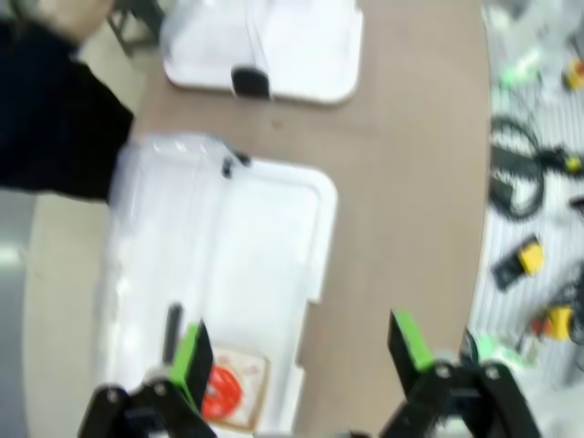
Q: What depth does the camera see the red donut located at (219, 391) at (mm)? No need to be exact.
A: 415 millimeters
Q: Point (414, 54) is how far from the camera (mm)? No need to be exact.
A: 490 millimeters
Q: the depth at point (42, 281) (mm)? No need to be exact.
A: 1274 millimeters
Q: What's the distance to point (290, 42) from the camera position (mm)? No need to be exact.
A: 483 millimeters
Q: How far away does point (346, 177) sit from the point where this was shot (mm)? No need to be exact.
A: 478 millimeters
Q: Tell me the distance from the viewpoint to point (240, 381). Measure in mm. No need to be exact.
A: 445 millimeters
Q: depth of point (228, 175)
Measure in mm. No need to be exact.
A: 435 millimeters
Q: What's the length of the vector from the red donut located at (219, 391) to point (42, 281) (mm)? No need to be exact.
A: 1408 millimeters
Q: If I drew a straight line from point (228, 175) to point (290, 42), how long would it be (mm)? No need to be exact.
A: 249 millimeters
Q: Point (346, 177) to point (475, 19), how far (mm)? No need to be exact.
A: 443 millimeters
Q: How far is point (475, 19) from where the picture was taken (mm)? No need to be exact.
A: 495 millimeters
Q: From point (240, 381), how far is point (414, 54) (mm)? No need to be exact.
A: 598 millimeters
